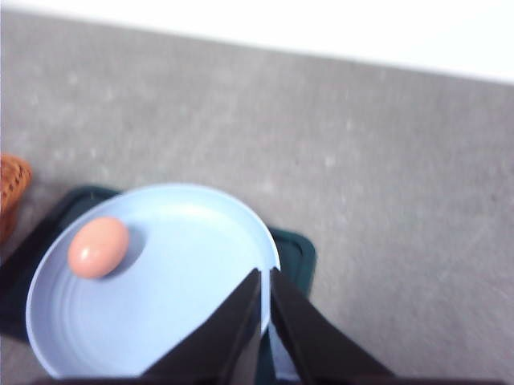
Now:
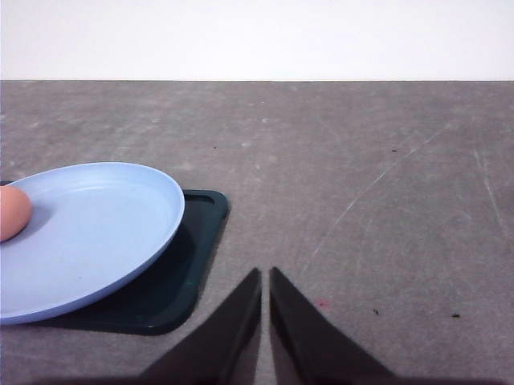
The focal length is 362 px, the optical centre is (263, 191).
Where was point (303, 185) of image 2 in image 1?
[393, 237]
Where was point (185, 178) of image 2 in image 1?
[269, 205]
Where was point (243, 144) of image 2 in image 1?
[327, 161]
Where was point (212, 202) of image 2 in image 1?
[300, 251]
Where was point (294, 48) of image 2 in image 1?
[391, 28]
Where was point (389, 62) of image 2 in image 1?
[499, 60]
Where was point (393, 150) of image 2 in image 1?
[492, 198]
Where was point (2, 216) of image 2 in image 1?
[104, 258]
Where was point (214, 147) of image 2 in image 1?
[297, 161]
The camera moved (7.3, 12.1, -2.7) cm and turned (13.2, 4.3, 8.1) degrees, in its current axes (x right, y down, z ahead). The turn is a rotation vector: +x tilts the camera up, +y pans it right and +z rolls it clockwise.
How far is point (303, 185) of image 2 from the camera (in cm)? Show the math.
Match in image 1: (393, 237)
Lens distortion: small
Without the rotation = (393, 237) rotated by (-13.2, -4.3, -8.1) degrees = (380, 305)
Shift in y = 305 - 185 = 120 px
Pixels from centre = 305 - 191 = 114 px
Depth = (focal length * move down - pixels from centre * move ahead) / shift = (362 * 12.1 - 114 * (-2.7)) / 120 = (4380.2 - (-307.8)) / 120 = 4688 / 120 = 39.1 cm
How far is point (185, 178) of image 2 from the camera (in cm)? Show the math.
Match in image 1: (269, 205)
Lens distortion: small
Without the rotation = (269, 205) rotated by (-13.2, -4.3, -8.1) degrees = (250, 292)
Shift in y = 292 - 178 = 114 px
Pixels from centre = 292 - 191 = 101 px
Depth = (focal length * move down - pixels from centre * move ahead) / shift = (362 * 12.1 - 101 * (-2.7)) / 114 = (4380.2 - (-272.7)) / 114 = 4652.9 / 114 = 40.8 cm
